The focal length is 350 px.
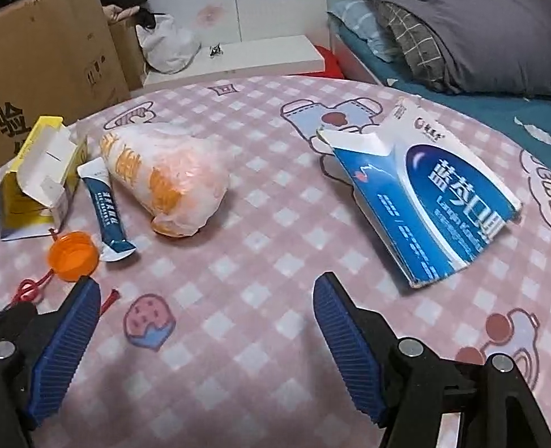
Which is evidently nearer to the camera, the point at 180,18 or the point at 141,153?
the point at 141,153

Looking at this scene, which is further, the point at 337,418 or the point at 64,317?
the point at 337,418

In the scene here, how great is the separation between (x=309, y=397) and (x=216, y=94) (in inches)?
10.72

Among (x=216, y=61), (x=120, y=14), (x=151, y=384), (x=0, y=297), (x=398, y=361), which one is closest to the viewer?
(x=398, y=361)

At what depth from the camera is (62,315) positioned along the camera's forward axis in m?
0.08

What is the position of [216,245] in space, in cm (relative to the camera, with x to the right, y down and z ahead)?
(-3.2, 1.2, 19.1)

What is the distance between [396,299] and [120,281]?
143 mm

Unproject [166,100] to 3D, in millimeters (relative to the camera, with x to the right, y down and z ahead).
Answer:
(-104, -119, 311)

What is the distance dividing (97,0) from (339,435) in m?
1.07

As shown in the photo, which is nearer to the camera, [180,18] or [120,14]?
[120,14]

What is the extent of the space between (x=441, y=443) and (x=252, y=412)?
83 mm

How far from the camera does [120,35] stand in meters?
0.92

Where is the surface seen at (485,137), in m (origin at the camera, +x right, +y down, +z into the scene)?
(0.176, -0.063, 0.243)

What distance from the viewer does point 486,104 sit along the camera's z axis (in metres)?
0.79

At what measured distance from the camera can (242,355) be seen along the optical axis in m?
0.15

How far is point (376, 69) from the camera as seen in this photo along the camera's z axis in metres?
0.98

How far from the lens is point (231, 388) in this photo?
0.449 ft

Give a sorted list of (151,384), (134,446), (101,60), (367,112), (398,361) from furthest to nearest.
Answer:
1. (101,60)
2. (367,112)
3. (151,384)
4. (134,446)
5. (398,361)

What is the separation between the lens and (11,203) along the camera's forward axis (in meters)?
0.19

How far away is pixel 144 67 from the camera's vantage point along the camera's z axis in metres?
1.07

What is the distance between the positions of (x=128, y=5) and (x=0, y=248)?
1.12 metres

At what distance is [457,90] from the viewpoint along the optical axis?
2.620ft

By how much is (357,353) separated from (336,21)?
4.654 feet
